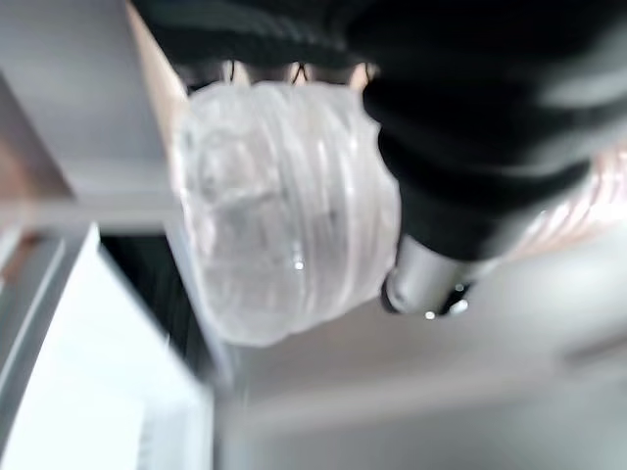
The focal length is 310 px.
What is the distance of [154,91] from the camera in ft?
0.420

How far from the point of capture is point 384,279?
12.8 cm

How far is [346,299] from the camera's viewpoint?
12.4 centimetres

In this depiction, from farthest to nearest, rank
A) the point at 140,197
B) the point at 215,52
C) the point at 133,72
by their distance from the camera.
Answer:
the point at 140,197 > the point at 133,72 > the point at 215,52

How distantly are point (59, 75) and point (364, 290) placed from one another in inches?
5.72

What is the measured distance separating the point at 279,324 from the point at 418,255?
2.46 inches

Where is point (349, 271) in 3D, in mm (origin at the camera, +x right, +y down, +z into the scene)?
(11, 8, 119)

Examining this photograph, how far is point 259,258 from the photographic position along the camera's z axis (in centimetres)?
11.2

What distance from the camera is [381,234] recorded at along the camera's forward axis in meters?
0.116

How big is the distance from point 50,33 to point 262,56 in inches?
3.21

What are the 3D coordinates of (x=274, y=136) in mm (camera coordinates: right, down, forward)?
(-16, -41, 108)

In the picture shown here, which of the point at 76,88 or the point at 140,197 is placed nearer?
the point at 76,88

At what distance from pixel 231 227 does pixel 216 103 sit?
0.146 feet

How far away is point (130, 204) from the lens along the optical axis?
0.616ft

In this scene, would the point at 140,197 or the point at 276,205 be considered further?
the point at 140,197

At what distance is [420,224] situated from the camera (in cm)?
7.9

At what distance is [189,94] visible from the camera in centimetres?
11.3

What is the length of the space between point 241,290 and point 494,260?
84mm

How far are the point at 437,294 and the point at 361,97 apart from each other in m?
0.063

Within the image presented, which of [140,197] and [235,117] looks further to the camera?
[140,197]

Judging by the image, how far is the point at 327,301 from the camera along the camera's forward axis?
12.2 cm

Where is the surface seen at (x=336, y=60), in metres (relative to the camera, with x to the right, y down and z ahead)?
(0.005, -0.057, 0.093)

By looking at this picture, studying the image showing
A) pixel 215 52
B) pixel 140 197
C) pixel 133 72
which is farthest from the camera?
pixel 140 197
